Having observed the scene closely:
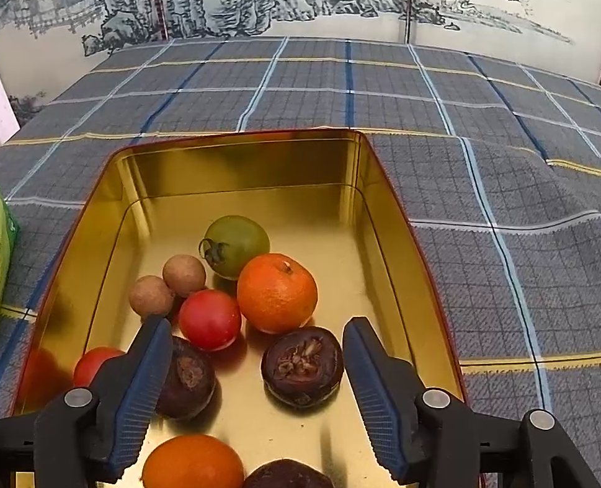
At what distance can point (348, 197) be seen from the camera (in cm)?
27.4

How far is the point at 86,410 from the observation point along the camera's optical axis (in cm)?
6.6

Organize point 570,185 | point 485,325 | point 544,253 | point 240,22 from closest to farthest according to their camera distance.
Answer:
point 485,325, point 544,253, point 570,185, point 240,22

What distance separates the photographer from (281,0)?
619mm

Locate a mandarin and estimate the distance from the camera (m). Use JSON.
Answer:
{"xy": [277, 292], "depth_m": 0.177}

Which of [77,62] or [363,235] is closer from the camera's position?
[363,235]

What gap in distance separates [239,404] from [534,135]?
0.400 metres

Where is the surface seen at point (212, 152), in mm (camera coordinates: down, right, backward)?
(-63, -60, -252)

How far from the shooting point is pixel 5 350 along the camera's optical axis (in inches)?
6.96

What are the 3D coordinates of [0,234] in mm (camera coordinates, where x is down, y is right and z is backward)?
(-4, -208, -206)

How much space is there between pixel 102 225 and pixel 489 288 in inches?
9.70

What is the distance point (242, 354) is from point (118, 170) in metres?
0.152

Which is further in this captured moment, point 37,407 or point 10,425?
point 37,407

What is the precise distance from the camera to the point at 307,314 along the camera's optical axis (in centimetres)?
18.4

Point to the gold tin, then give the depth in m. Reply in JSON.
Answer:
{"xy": [235, 170], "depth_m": 0.264}

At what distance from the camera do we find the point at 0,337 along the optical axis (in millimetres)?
183

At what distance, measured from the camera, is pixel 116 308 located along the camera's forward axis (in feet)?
0.675

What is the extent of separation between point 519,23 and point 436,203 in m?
0.625

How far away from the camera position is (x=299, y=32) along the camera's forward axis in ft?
2.194
